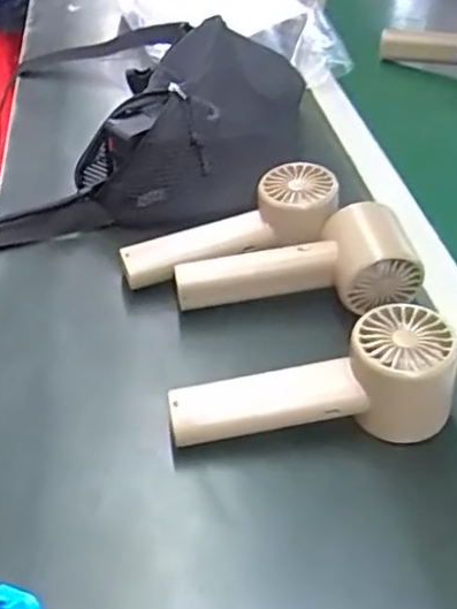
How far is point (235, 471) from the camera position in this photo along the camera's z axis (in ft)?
1.246

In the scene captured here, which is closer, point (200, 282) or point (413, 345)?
point (413, 345)

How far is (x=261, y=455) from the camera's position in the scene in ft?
1.268

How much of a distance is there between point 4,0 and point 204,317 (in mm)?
1189

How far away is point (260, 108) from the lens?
580 millimetres

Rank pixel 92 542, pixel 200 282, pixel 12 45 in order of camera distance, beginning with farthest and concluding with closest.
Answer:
pixel 12 45 → pixel 200 282 → pixel 92 542

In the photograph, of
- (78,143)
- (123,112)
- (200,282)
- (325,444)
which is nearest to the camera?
(325,444)

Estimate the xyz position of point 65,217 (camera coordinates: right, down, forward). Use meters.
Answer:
(-0.126, -0.067, 0.524)

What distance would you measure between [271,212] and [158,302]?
0.329ft

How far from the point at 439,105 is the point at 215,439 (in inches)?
23.03

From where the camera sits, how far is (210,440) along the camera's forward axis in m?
0.383

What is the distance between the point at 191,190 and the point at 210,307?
0.370 feet

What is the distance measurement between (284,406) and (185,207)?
21.1cm

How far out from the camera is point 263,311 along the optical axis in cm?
47.4

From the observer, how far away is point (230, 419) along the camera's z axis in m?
0.382

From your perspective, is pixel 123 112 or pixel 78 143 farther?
pixel 78 143

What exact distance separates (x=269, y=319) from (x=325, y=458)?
114mm

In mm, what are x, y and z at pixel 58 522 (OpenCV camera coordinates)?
(-87, 111, 351)

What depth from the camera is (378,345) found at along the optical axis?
1.233 ft

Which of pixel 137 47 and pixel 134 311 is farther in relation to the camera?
pixel 137 47

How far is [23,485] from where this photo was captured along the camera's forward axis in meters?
0.362

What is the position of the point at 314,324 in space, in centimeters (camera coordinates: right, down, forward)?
(5.7, 1.3, 45.7)

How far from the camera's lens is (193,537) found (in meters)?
0.352
